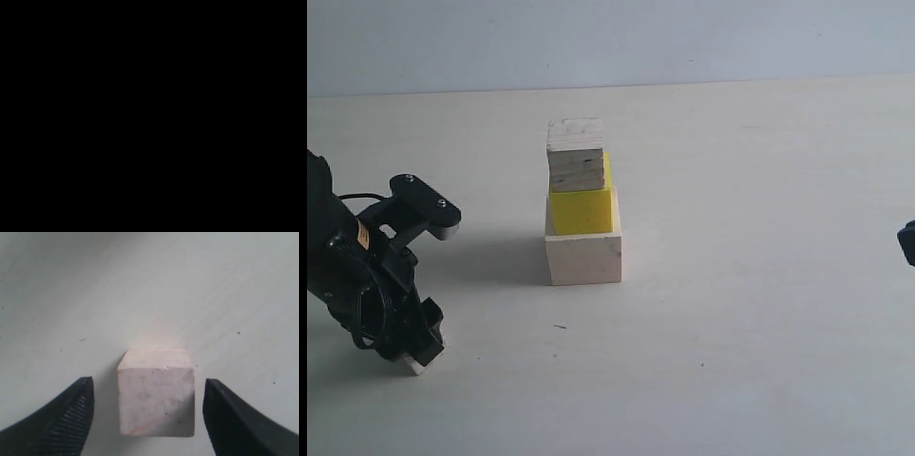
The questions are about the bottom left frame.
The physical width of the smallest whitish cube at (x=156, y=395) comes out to 3.9 cm.
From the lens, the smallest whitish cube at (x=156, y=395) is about 11.8 cm away.
